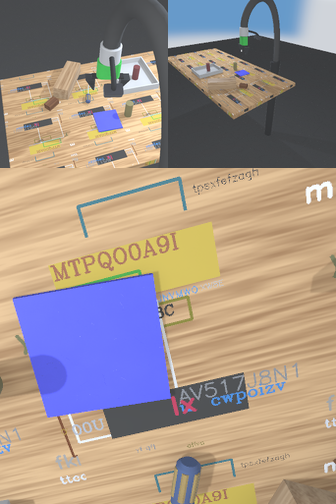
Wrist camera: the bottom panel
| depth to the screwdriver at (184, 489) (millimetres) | 302 |
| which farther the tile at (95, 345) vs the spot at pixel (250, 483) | spot at pixel (250, 483) |
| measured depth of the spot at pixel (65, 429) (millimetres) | 295 |
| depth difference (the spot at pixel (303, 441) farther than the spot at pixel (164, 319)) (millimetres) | 49 |
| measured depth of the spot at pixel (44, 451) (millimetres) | 300 |
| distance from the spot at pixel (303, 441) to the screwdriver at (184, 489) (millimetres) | 97 |
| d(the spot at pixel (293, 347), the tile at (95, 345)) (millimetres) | 132 |
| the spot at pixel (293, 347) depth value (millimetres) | 290 |
